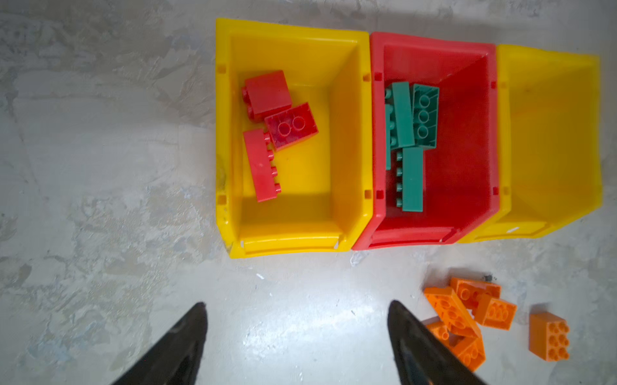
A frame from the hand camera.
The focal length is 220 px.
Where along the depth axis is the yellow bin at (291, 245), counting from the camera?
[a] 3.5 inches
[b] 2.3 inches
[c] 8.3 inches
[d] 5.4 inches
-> [c] 8.3 inches
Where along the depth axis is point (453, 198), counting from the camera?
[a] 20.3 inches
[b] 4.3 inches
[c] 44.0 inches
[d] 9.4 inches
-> [d] 9.4 inches
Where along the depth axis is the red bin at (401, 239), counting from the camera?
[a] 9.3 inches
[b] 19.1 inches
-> [a] 9.3 inches
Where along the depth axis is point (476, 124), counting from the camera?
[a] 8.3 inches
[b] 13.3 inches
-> [a] 8.3 inches
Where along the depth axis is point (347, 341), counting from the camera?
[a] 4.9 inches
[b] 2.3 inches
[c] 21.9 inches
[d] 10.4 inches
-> [d] 10.4 inches
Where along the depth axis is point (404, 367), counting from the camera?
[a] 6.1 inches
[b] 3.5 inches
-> [b] 3.5 inches
